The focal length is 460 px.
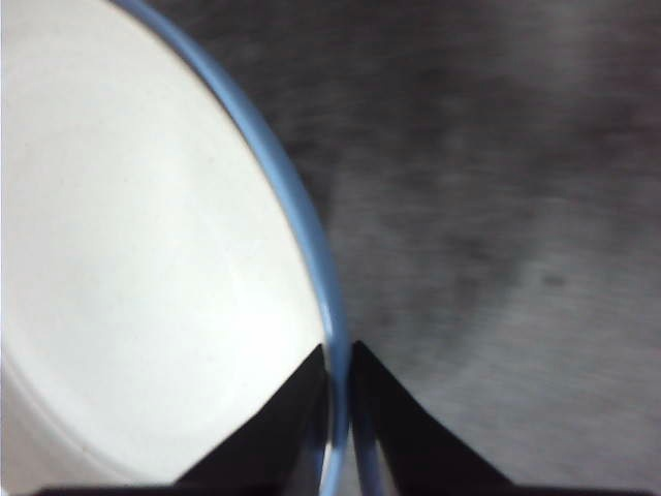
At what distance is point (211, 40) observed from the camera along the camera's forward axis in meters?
0.197

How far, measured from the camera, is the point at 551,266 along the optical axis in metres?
0.153

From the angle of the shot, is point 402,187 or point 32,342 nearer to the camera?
point 402,187

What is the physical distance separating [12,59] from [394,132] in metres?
0.129

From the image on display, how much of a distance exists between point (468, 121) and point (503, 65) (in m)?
0.019

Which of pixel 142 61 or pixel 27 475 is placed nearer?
pixel 142 61

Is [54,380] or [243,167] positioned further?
[54,380]

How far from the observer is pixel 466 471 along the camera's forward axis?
0.225ft

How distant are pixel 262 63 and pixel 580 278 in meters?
0.142

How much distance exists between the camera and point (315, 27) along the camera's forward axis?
17.3cm

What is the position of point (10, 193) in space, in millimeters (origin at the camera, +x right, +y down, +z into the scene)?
(-125, -20, 178)

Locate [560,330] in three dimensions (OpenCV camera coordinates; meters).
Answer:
(0.074, 0.028, 0.156)

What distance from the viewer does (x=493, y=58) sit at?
0.479 feet

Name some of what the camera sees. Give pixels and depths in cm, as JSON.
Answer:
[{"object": "white plate", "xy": [135, 259], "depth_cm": 16.1}]

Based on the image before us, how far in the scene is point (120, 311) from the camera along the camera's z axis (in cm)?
17.2

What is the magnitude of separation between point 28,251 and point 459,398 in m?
0.178

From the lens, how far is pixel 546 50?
0.455 ft

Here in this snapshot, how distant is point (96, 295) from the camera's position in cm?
17.5
